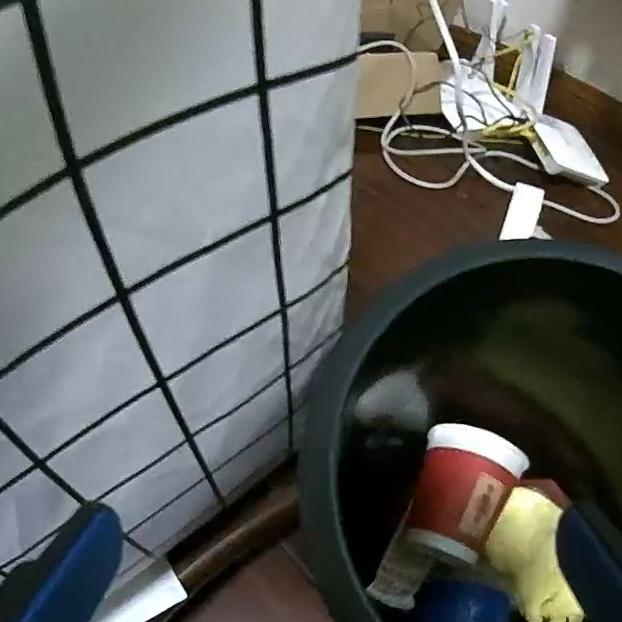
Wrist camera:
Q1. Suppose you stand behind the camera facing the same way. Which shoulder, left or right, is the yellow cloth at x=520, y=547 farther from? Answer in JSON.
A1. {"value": "left"}

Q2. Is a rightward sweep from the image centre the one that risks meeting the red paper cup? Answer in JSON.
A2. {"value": "yes"}

